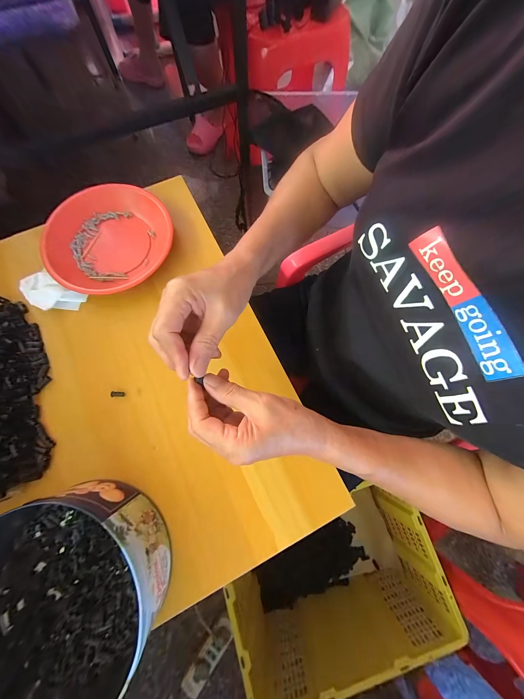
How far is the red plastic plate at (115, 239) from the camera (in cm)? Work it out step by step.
Edge pixels: (41, 239), (173, 239)
Actual span ≈ 21.0 cm
Apparent span = 173 − 41 = 132 px
Focal length ≈ 240 px
Depth = focal length × actual span / apparent span = 240 × 21.0 / 132 = 38.2 cm
